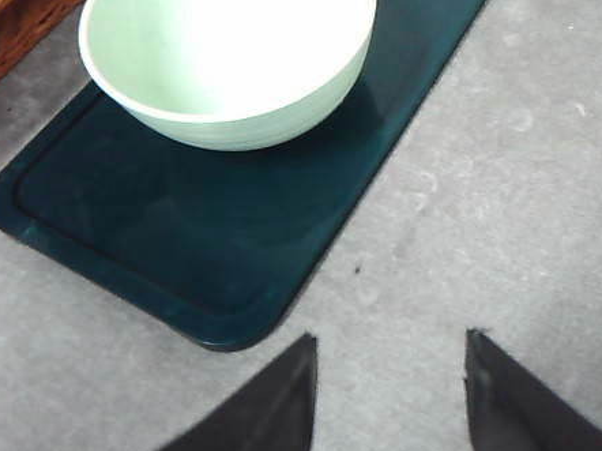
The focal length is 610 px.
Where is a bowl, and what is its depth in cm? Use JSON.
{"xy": [224, 29], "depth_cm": 32.5}
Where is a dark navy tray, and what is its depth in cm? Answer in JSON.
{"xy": [209, 239], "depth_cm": 28.5}
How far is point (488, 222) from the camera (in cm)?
28.9
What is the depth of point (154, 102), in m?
0.290
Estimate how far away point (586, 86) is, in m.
0.327
